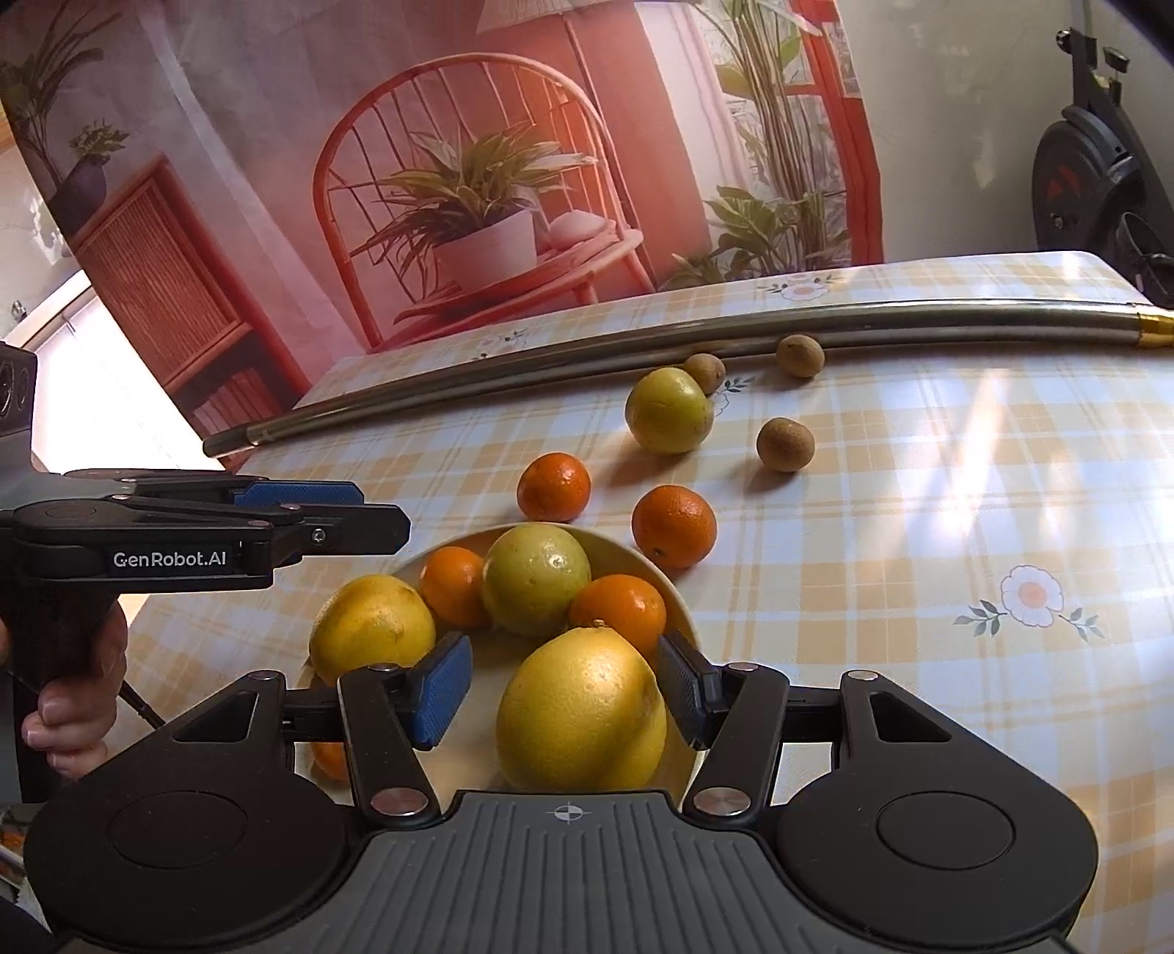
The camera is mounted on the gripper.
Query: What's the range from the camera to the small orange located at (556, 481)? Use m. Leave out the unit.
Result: 0.277
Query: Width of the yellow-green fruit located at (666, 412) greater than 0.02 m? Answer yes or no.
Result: Yes
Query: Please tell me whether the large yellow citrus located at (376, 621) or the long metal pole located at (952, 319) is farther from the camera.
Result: long metal pole
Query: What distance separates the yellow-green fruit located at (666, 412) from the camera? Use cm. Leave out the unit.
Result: 27.2
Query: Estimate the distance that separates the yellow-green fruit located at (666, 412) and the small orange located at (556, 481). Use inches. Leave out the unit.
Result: 2.6
